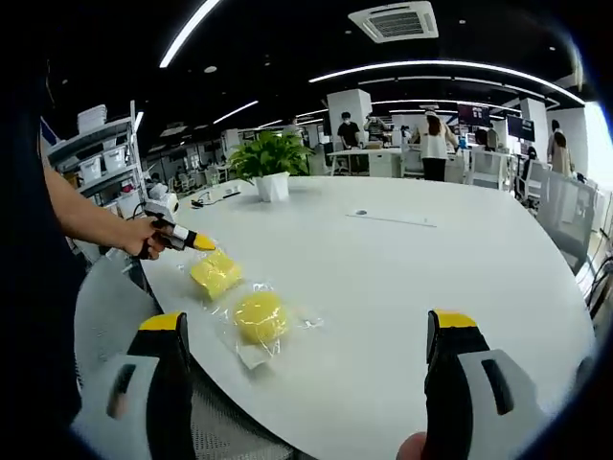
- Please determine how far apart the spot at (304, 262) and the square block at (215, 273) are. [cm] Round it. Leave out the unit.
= 19
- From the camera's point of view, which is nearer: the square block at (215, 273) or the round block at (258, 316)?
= round block
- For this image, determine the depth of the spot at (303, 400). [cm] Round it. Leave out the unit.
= 16
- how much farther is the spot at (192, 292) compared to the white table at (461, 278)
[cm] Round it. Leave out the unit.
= 8
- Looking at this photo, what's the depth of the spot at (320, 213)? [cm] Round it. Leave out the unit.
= 70
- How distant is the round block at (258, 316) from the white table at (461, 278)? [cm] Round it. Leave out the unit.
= 36
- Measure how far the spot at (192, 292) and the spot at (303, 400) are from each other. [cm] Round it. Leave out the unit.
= 32
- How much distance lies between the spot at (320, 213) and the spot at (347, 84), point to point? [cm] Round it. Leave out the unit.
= 552
